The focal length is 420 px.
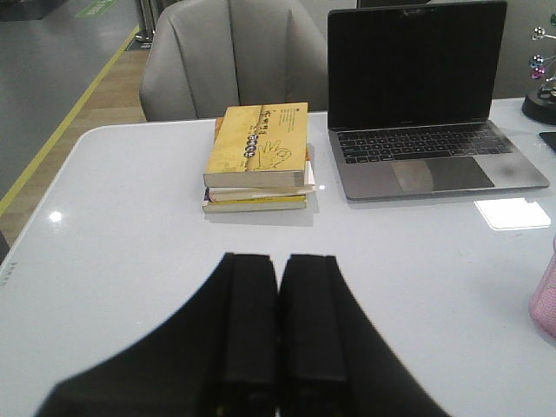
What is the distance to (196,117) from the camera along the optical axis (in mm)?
1103

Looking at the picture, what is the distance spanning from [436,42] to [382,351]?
29.69 inches

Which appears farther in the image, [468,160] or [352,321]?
[468,160]

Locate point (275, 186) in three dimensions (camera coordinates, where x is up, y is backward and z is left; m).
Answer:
(0.004, -0.613, 0.004)

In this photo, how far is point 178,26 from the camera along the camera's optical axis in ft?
3.361

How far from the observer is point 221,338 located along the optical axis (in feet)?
0.256

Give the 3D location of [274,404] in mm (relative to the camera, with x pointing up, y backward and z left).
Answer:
(-35, -70, 1)

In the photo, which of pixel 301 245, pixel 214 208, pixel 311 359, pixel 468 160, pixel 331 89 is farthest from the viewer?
pixel 331 89

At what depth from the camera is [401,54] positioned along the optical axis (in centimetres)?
73.8

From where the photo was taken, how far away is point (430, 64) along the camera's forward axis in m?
0.749

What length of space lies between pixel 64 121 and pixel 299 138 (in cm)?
230.3

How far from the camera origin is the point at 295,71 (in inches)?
42.34

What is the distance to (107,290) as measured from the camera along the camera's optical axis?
1.717 ft

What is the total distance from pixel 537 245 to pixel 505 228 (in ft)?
0.138

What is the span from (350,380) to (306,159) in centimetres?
55.5

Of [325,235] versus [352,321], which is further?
[325,235]

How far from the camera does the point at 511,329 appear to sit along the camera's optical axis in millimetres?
457

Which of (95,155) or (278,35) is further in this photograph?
(278,35)

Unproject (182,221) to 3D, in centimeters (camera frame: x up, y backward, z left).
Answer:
(-4.6, -62.0, 14.0)

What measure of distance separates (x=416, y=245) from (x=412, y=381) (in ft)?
1.701

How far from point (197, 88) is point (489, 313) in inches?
33.11

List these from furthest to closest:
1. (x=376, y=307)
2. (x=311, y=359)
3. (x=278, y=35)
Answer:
(x=278, y=35)
(x=376, y=307)
(x=311, y=359)

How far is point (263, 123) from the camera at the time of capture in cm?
70.7
